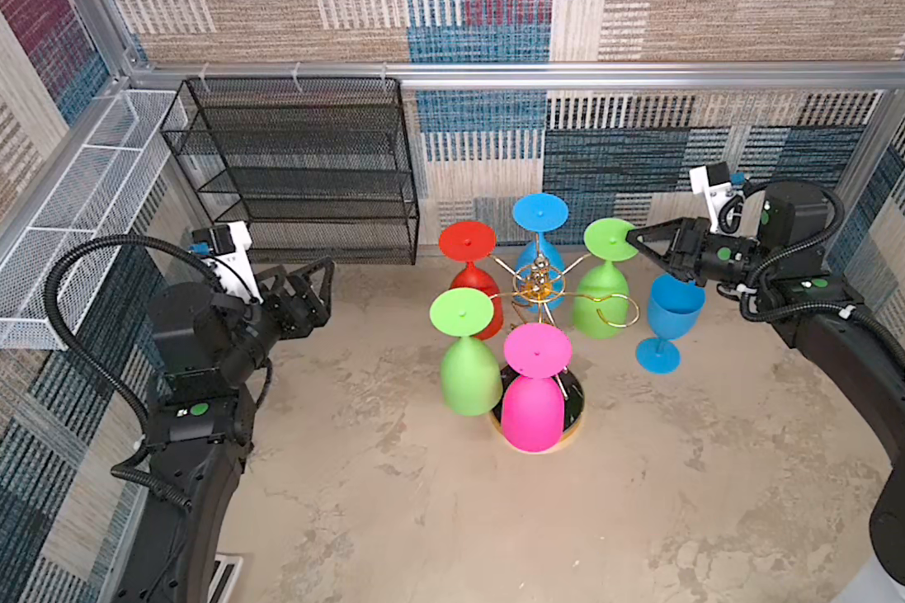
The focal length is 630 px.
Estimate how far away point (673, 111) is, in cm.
104.7
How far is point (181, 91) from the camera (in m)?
0.927
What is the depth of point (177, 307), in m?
0.565
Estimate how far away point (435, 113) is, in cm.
104.1
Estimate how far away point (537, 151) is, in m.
1.106
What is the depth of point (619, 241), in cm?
81.7
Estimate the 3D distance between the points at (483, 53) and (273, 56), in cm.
31.8
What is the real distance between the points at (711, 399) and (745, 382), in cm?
6.9
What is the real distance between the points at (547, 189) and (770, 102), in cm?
39.9
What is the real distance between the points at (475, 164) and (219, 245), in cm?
57.8
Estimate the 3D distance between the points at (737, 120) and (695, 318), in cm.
36.6
